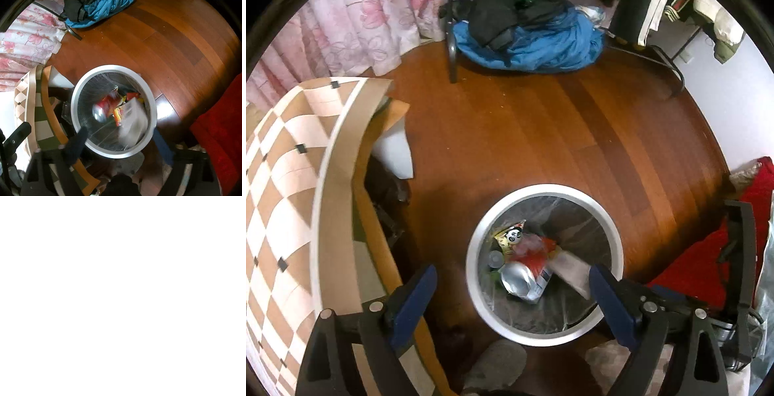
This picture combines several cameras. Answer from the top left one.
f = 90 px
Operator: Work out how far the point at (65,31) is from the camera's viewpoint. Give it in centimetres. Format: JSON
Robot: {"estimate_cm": 67.9}
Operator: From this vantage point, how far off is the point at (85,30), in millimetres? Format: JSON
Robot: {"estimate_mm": 586}
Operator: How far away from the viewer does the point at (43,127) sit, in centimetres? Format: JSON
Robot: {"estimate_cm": 25.8}
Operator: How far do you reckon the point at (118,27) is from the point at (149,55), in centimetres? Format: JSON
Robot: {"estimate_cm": 31.5}
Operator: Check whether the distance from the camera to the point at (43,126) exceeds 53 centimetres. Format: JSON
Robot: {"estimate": false}
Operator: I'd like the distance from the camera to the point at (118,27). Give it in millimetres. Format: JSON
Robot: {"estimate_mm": 486}
